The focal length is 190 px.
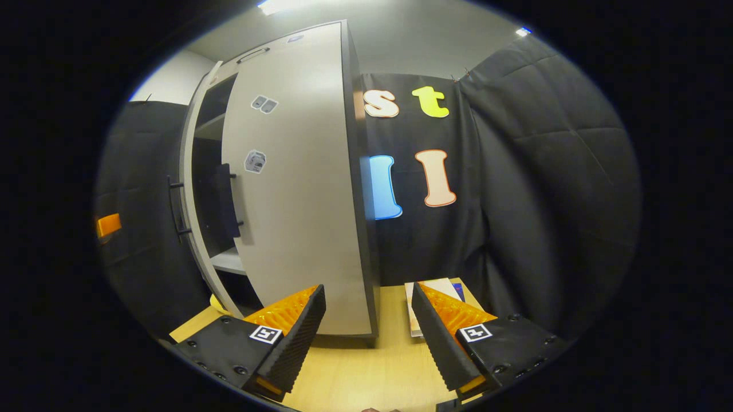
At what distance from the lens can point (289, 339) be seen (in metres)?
0.065

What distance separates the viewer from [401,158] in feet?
2.696

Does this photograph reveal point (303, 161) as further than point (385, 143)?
No

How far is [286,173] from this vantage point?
279mm

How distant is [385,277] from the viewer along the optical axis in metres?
0.861

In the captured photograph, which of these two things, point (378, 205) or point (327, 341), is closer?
point (327, 341)

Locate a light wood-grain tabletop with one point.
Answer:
[366,366]

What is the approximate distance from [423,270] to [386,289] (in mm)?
256

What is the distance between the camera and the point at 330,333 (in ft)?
1.147

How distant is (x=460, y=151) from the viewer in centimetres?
86.6

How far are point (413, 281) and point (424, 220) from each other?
376 mm

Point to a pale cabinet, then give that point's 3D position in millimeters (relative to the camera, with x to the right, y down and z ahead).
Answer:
[303, 229], at (-111, 37, 301)

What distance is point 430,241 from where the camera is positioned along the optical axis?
0.867 metres

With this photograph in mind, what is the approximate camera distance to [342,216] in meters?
0.297

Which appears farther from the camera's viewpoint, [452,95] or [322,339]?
[452,95]

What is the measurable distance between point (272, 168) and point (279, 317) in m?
0.268

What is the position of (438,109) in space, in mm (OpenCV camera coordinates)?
(413, -664, 856)

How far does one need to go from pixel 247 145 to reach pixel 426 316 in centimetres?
37.3

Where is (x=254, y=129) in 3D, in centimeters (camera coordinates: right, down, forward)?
(-20.6, -16.8, 25.5)
